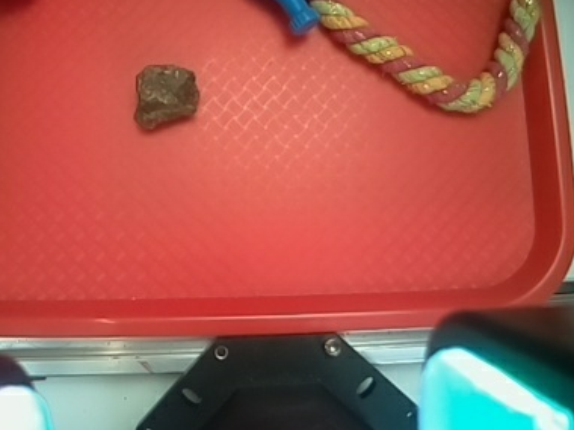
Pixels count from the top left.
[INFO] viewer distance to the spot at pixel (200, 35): 27.9 cm
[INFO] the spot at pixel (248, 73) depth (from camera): 28.1 cm
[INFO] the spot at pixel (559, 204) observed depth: 28.5 cm
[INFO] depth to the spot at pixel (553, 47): 28.8 cm
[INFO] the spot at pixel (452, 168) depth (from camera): 29.2 cm
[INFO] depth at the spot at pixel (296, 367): 26.3 cm
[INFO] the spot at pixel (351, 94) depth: 28.6 cm
